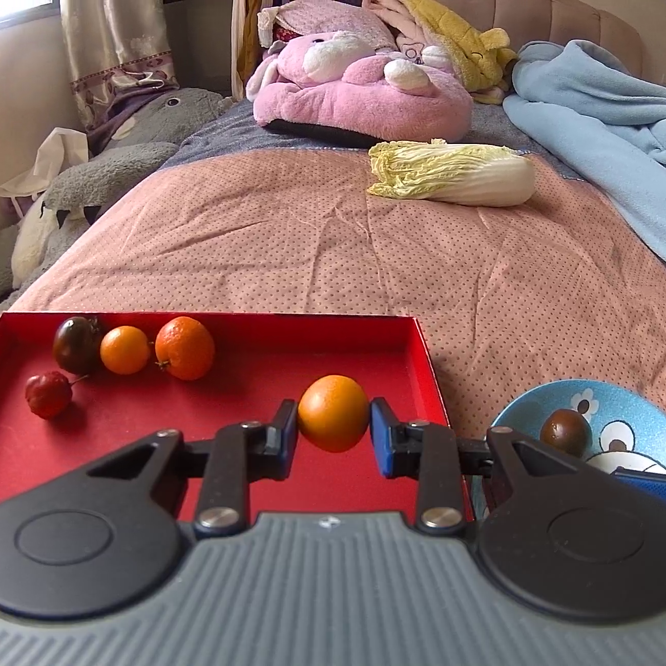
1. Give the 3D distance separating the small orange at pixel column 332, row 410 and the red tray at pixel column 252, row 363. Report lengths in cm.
12.5 cm
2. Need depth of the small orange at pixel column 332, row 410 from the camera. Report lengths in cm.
13.9 cm
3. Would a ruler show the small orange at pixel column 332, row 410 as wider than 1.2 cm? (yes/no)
yes
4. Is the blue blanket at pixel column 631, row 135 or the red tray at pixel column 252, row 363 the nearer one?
the red tray
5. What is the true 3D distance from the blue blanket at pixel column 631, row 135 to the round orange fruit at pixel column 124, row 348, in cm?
88.7 cm
